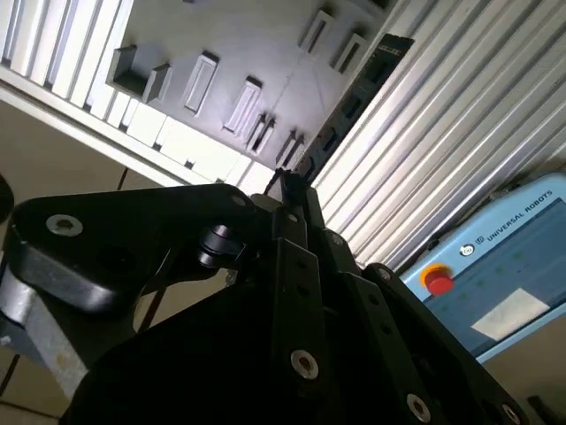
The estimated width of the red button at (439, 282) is 28 millimeters.
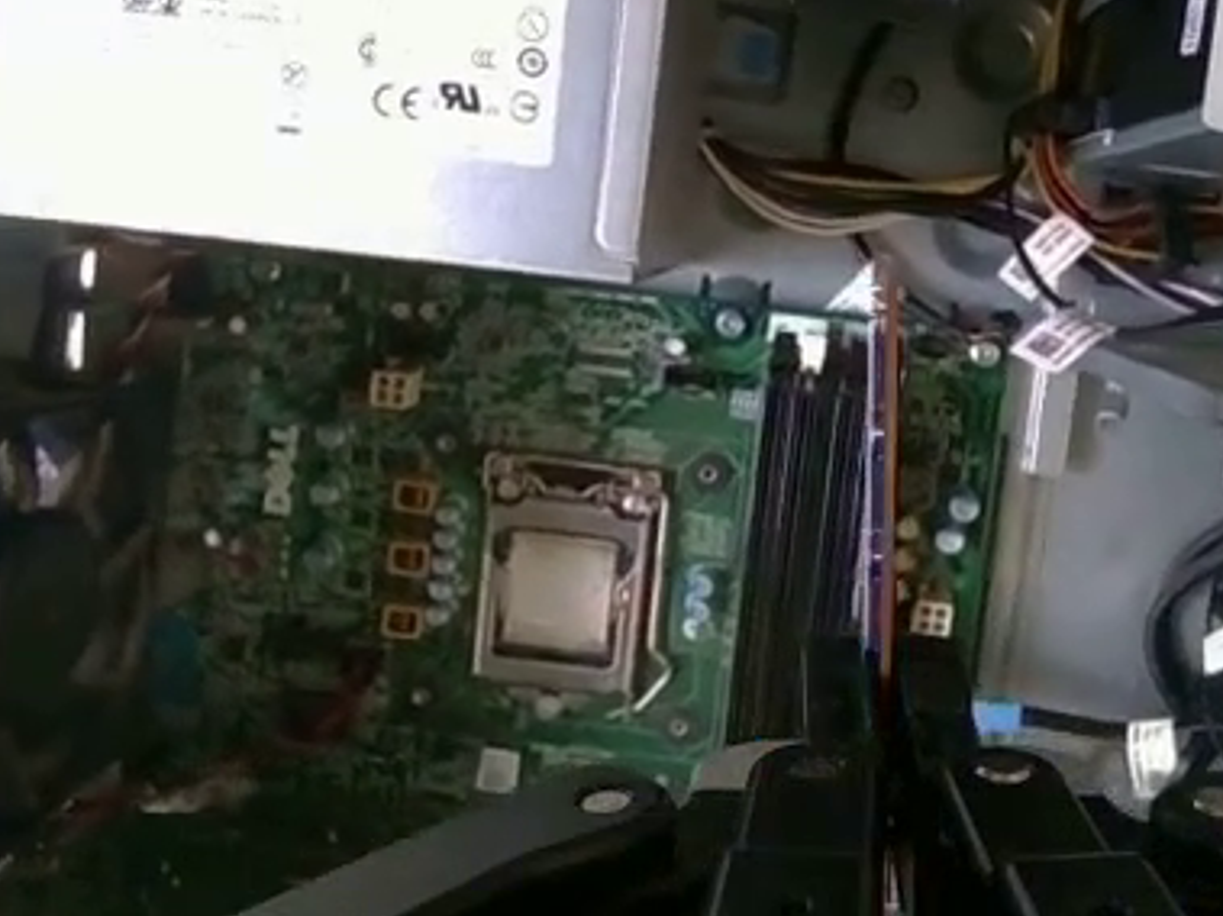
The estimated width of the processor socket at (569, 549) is 50 millimeters.
